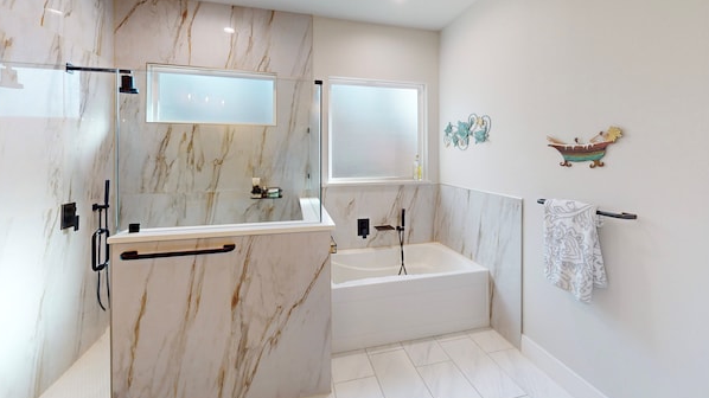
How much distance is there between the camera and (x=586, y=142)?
1.82 metres

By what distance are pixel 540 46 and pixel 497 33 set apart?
500mm

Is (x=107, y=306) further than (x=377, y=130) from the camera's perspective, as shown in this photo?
No

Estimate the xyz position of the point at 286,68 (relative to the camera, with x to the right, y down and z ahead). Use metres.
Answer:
(-0.65, -1.25, 3.00)

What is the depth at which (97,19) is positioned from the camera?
2354mm

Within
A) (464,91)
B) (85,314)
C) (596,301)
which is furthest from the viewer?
(464,91)

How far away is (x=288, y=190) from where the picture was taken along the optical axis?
251cm

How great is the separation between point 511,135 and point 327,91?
1.75m

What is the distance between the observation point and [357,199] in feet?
10.7

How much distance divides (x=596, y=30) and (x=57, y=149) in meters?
3.20

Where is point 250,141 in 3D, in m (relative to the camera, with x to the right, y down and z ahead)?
(-0.87, -0.48, 2.62)

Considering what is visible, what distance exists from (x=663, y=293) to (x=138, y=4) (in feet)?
13.2

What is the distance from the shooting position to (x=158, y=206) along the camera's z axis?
1.93 meters

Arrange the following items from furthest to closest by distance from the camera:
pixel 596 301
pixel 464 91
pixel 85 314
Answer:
pixel 464 91
pixel 85 314
pixel 596 301

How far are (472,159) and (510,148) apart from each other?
503mm

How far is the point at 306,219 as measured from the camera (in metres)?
1.94

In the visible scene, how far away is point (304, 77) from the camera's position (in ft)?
9.94

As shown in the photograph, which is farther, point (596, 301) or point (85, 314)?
point (85, 314)

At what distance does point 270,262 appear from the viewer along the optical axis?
176cm

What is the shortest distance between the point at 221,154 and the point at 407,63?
2091 millimetres

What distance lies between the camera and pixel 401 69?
3.30m

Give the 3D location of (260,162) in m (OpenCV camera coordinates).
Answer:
(-0.79, -0.30, 2.62)
